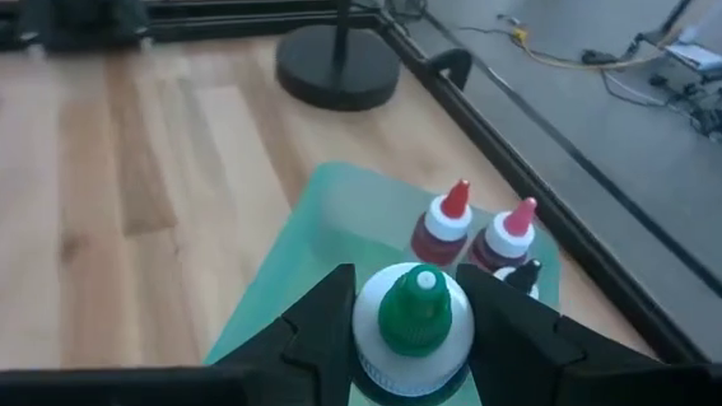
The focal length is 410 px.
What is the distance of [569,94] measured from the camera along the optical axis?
2319 millimetres

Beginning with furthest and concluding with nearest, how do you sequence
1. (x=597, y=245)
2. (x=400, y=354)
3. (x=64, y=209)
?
(x=597, y=245), (x=64, y=209), (x=400, y=354)

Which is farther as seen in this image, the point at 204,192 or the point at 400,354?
the point at 204,192

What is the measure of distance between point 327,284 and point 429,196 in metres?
0.23

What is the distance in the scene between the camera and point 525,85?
230.2 centimetres

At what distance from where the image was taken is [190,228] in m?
0.34

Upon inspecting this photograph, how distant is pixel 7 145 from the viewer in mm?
365

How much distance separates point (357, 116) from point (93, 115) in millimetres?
266

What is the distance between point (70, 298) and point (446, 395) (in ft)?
0.96

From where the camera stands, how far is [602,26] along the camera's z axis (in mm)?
2999

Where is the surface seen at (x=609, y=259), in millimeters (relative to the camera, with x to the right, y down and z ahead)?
(220, 50, 360)

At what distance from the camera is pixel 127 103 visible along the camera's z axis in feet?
1.39

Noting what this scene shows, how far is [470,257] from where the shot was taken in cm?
27.7

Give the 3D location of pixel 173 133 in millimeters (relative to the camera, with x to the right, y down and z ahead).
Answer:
(-183, -69, 407)

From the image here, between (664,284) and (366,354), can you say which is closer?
(366,354)

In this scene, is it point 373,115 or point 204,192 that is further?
point 373,115

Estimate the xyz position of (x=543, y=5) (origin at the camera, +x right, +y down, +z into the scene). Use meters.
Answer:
(1.372, -1.486, 3.089)

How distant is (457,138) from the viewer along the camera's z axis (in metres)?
0.47

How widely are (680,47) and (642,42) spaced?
219mm

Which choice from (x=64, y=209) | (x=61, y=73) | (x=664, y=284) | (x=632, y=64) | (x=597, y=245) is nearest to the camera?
(x=64, y=209)

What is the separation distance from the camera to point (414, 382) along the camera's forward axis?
3.24 inches

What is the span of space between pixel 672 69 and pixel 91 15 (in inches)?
125.43

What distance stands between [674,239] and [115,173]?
1982 millimetres
